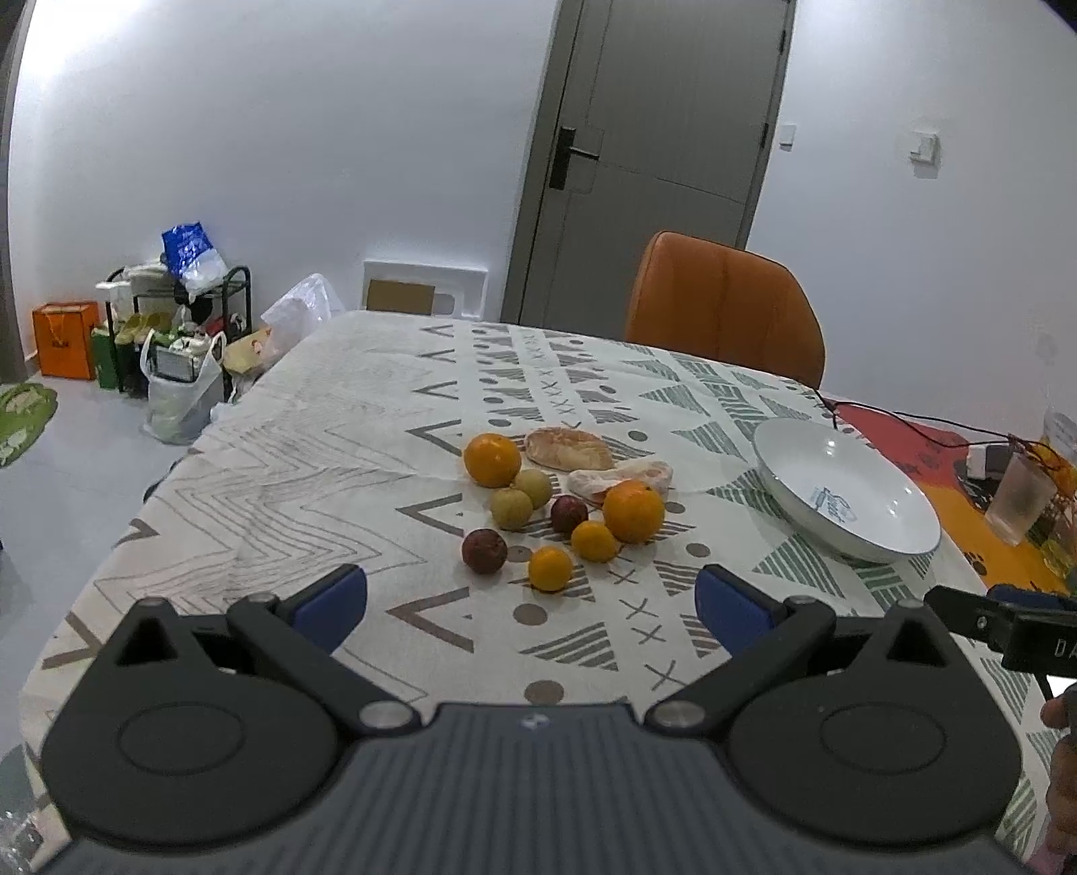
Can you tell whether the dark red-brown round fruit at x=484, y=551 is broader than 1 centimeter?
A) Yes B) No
A
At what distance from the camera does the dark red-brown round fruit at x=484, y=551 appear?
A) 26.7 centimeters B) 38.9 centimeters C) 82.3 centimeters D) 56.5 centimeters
A
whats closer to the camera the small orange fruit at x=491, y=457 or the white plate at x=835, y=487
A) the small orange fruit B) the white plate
A
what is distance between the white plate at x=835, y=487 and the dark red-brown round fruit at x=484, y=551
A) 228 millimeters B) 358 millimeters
B
